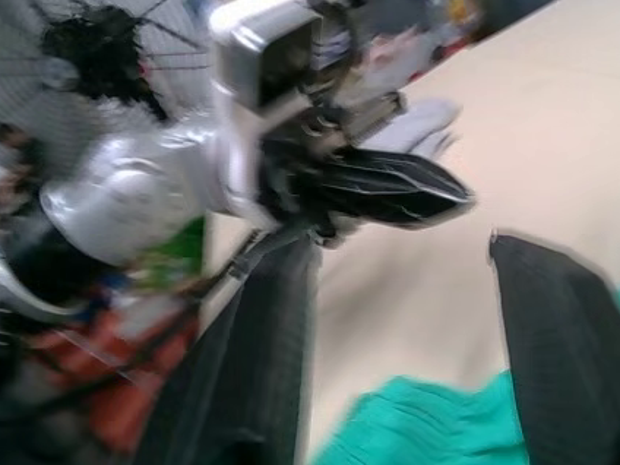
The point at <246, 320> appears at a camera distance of 0.072 m.
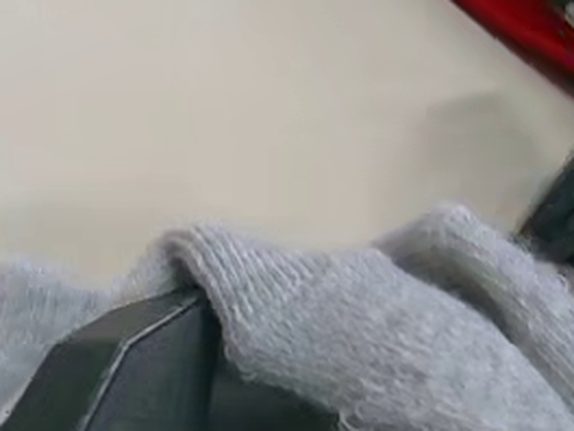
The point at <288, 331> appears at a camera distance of 0.090 m.
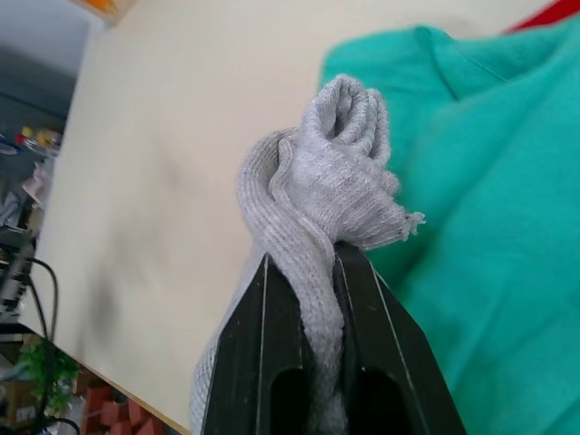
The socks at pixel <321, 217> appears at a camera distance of 0.083 m.
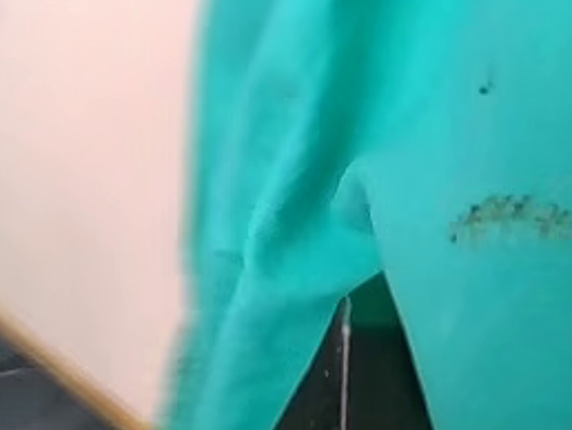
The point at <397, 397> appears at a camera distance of 0.064 m.
